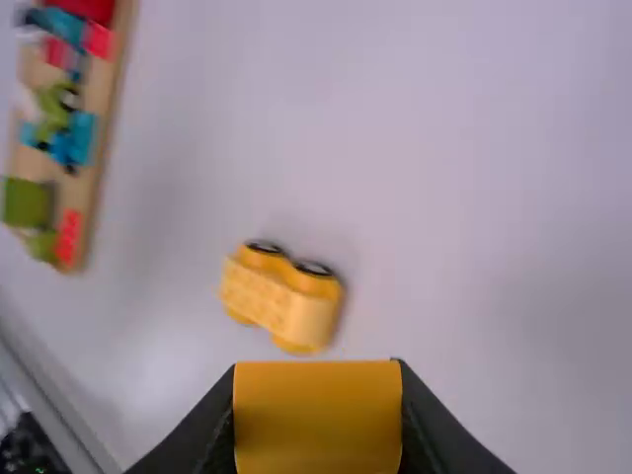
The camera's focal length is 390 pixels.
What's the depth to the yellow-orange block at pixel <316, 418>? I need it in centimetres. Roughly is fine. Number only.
7
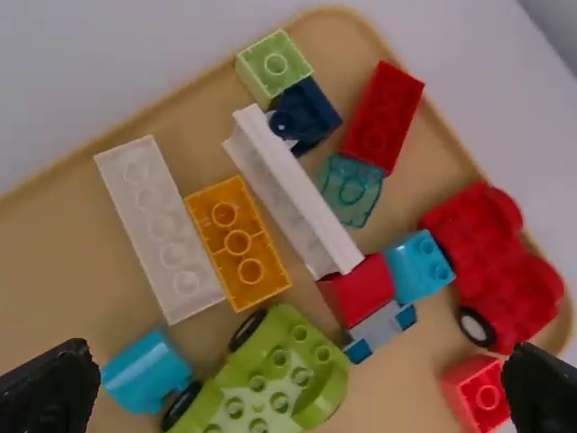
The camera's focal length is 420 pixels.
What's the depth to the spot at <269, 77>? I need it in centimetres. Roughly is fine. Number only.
24
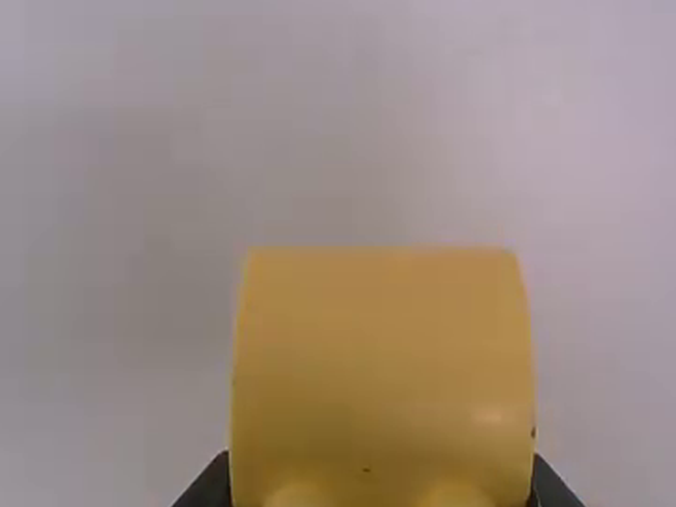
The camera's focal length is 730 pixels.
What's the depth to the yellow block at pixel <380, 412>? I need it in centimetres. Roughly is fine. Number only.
7
